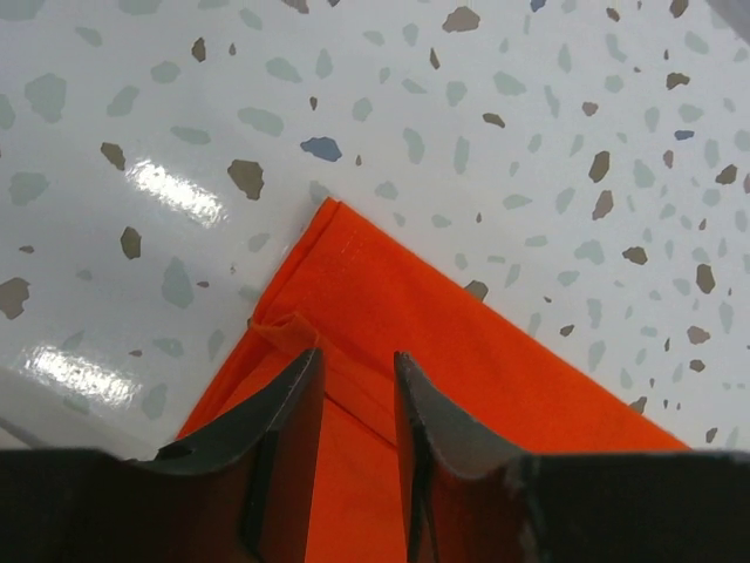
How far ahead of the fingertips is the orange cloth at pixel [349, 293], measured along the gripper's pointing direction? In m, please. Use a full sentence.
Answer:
The along-axis distance from the fingertips to the orange cloth at pixel [349, 293] works out to 0.064 m.
